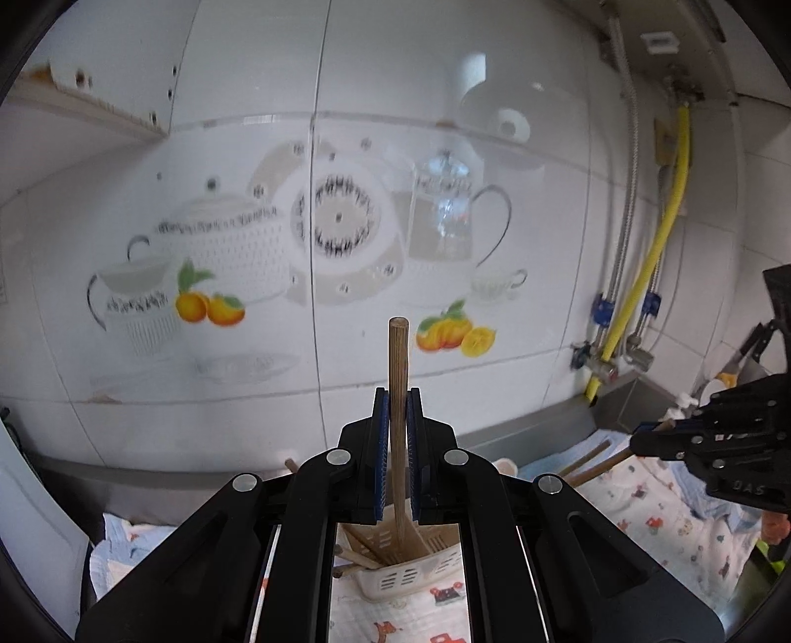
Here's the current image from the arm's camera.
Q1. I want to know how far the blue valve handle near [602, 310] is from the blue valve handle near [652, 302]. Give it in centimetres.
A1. 14.2

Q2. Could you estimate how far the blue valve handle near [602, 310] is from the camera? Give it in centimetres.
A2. 36.3

